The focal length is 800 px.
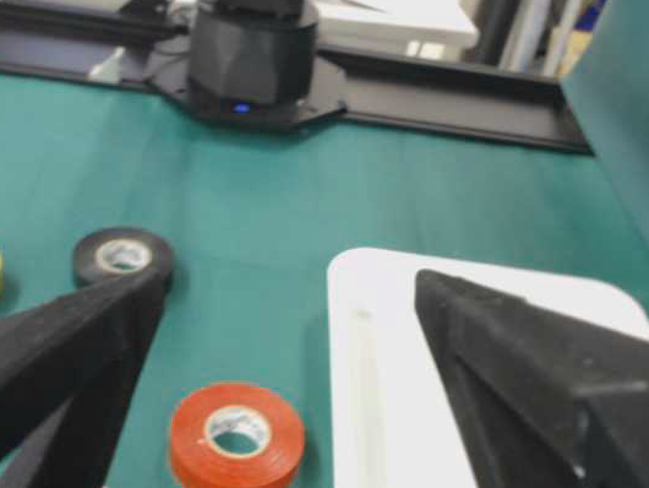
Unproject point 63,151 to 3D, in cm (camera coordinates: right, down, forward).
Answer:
(-22.1, -7.8, 66.8)

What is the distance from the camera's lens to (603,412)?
8.4cm

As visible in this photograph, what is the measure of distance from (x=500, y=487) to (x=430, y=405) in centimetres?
38.8

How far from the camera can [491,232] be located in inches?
27.05

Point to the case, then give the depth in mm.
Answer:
[397, 386], 507 mm

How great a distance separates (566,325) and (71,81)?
0.741 m

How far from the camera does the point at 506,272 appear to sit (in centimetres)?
55.6

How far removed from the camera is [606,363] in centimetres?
9.7

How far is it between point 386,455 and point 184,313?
165 millimetres

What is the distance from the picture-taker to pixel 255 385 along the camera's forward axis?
0.458m

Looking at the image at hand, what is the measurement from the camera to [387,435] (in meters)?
0.472

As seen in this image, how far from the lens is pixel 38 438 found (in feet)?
0.403

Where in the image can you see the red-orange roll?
[238,442]

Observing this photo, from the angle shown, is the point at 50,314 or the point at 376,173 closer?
the point at 50,314

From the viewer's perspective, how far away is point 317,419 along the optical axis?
47.3 centimetres

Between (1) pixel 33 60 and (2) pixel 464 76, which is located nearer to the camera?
(1) pixel 33 60

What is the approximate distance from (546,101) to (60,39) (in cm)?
55.8

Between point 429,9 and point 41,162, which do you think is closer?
point 41,162

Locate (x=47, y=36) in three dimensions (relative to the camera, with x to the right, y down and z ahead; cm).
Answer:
(-30.1, -22.6, 86.0)
